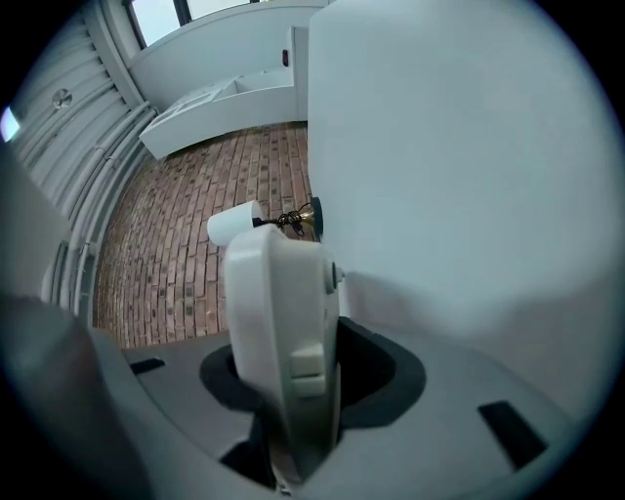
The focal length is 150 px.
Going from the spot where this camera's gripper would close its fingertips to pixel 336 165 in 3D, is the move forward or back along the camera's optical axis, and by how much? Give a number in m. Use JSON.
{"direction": "forward", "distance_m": 0.132}

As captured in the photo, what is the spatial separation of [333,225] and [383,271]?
0.206 meters

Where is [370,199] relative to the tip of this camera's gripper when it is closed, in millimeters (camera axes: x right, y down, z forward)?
(69, -105, 41)

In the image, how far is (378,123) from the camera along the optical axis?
9.9 centimetres

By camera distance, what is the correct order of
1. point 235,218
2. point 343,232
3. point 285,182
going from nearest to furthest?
point 343,232 < point 235,218 < point 285,182

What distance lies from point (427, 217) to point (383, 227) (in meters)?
0.055

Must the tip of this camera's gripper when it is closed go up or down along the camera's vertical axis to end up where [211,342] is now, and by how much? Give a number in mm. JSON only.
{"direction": "down", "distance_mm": 307}

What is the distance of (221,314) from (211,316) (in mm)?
46

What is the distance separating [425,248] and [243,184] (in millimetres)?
809

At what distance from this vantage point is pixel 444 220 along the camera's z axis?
0.213 feet

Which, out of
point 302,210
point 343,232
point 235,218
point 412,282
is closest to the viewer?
point 412,282

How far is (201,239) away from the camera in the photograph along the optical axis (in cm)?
57.9

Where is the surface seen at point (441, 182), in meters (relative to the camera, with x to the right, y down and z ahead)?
(0.070, -0.036, 0.061)

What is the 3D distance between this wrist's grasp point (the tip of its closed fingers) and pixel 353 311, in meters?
0.190

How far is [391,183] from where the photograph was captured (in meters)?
0.107

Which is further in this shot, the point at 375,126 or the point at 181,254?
the point at 181,254

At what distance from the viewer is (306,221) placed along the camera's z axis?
488mm

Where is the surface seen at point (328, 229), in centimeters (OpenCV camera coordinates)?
(4.3, -4.9, 39.6)

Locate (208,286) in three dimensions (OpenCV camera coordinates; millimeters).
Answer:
(-418, 155, 513)

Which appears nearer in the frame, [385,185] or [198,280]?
[385,185]

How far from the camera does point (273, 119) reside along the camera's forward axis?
76.5 centimetres

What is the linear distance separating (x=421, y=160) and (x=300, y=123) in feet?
3.944

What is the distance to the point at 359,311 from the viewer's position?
228mm

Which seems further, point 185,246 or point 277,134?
point 277,134

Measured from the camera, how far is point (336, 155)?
22.8 cm

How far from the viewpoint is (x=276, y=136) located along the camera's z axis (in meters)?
0.833
